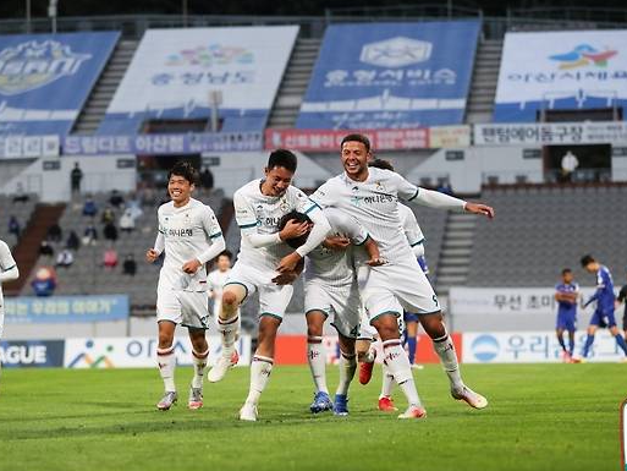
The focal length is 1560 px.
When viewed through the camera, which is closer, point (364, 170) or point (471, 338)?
point (364, 170)

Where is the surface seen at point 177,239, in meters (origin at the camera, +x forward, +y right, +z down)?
(18.56, -1.61, 0.04)

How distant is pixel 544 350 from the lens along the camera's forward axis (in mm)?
42249

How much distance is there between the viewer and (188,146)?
225 feet

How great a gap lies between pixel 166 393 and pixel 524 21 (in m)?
59.9

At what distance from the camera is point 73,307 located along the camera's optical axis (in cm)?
5436

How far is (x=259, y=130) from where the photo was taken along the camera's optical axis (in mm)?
69573

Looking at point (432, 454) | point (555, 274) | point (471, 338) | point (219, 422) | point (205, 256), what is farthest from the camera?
point (555, 274)

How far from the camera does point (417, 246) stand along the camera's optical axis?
20392 mm

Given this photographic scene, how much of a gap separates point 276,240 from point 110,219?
49.1 metres

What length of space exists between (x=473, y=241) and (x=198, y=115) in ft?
56.4

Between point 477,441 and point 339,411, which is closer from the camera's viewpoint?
point 477,441

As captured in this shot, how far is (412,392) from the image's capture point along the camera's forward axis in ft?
50.6

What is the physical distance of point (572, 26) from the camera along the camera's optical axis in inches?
2947

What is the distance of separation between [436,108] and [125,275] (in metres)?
17.4

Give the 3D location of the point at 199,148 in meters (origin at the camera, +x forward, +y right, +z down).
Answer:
(68.44, -4.98, -3.80)

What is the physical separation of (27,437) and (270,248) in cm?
358

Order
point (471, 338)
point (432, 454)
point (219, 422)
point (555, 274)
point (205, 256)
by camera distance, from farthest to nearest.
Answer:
point (555, 274)
point (471, 338)
point (205, 256)
point (219, 422)
point (432, 454)

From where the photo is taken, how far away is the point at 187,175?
18.4 metres

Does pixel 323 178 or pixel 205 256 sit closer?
pixel 205 256

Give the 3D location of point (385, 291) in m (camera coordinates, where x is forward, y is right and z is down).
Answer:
(15.51, 0.72, 0.56)

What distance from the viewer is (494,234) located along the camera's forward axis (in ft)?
203

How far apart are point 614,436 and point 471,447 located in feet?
5.04
